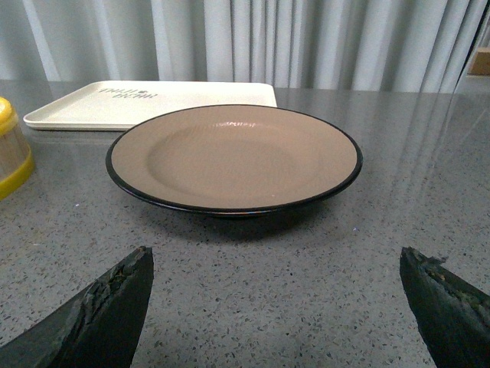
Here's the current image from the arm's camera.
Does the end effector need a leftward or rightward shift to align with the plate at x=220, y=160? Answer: Should be left.
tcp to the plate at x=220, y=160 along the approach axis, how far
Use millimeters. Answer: Still 216 millimeters.
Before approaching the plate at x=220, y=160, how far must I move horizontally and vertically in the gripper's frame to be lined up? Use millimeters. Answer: Move 35 millimeters to the left and 66 millimeters down.
